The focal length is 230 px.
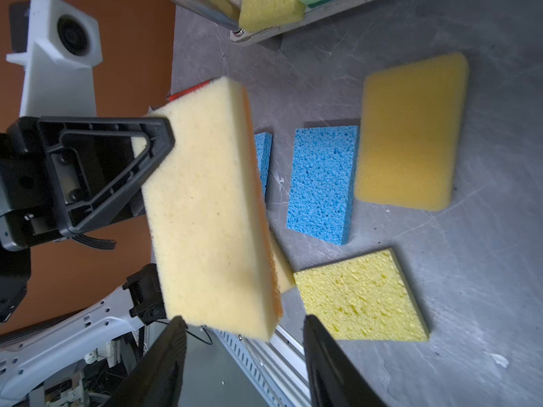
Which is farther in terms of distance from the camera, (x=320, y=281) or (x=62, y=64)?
(x=320, y=281)

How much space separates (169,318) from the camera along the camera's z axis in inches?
5.32

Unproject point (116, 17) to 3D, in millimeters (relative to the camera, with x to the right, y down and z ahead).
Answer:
(-343, -383, 454)

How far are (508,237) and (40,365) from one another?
1.768ft

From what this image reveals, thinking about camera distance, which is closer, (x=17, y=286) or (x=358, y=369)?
(x=17, y=286)

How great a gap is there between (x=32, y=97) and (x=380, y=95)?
0.868 feet

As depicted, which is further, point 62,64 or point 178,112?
point 62,64

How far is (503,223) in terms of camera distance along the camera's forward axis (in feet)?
0.64

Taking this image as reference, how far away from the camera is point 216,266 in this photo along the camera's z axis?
114 millimetres

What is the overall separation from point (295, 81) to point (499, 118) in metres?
0.20

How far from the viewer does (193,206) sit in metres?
0.11

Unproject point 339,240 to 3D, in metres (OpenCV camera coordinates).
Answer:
(0.072, 0.038, 0.262)

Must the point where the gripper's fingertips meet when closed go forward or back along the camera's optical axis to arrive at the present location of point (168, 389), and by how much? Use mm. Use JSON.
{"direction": "back", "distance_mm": 19}

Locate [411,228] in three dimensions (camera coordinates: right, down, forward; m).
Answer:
(0.129, 0.022, 0.234)

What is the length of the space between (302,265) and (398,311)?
117mm

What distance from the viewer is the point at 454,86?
7.27 inches

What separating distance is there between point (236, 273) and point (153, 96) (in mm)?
607

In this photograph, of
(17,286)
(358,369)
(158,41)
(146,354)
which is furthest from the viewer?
(158,41)

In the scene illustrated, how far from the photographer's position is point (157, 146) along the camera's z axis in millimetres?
115

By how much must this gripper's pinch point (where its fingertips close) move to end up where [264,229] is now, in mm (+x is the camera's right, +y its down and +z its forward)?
(9, -37, 15)

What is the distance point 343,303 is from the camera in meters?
0.26

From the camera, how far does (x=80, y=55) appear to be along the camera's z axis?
0.14 meters

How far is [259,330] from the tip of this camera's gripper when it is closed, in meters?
0.02

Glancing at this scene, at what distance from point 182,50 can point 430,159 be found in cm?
52.8

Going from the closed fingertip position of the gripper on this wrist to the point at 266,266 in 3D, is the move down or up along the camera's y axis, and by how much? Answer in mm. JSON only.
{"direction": "up", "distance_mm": 21}

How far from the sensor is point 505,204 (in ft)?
0.64

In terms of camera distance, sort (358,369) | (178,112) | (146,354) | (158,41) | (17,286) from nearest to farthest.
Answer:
(146,354), (178,112), (17,286), (358,369), (158,41)
